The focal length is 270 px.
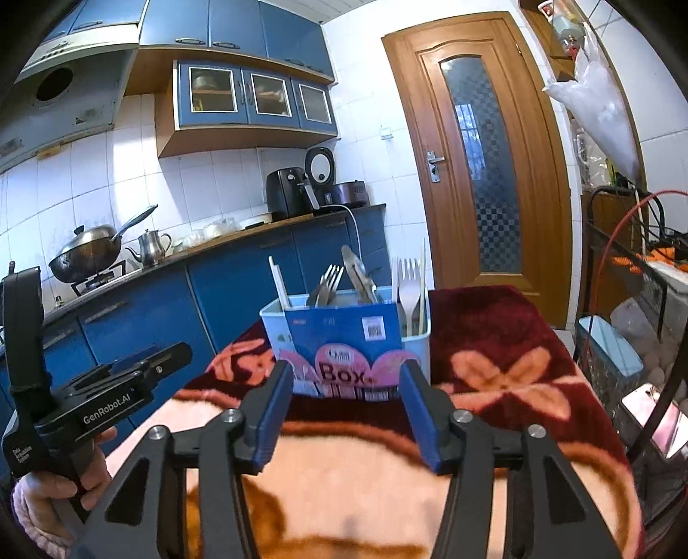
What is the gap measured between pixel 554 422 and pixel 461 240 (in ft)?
4.464

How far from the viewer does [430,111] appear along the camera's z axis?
114.6cm

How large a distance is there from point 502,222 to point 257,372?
4.535 ft

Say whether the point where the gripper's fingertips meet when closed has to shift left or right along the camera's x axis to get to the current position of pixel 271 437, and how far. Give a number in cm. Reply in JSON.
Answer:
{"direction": "left", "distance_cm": 2.6}

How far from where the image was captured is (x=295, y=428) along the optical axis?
10.14 inches

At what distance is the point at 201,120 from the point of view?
0.806 metres

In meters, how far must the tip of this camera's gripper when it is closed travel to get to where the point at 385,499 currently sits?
0.130

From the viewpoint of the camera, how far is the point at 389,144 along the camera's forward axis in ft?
4.566

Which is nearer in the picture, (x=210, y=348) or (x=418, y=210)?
(x=210, y=348)

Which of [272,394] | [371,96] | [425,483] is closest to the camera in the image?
[272,394]

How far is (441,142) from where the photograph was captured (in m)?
1.196

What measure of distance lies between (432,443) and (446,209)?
149.1 centimetres

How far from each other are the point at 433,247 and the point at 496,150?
2.262ft

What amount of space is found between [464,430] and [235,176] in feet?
5.181

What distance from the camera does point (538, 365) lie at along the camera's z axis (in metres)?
0.261

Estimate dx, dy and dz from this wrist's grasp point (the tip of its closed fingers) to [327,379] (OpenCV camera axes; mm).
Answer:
(-20, 55, 159)

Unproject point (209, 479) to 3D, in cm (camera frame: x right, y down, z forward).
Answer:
(-3.4, 4.5, 4.8)

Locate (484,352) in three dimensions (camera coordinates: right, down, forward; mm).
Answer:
(184, 72, 309)

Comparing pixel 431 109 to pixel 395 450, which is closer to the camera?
pixel 395 450

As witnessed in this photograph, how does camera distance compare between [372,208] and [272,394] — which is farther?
[372,208]

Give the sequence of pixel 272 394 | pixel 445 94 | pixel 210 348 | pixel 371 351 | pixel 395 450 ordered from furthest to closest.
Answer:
pixel 445 94
pixel 210 348
pixel 371 351
pixel 395 450
pixel 272 394

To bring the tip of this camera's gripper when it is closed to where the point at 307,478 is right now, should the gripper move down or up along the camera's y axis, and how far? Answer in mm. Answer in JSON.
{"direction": "down", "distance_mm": 122}

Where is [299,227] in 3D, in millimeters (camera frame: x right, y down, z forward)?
(-189, -298, 1067)

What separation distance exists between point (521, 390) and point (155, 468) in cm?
30.9

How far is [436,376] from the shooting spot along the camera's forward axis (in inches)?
12.41

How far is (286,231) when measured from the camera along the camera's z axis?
1.005 m

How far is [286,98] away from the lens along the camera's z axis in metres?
1.145
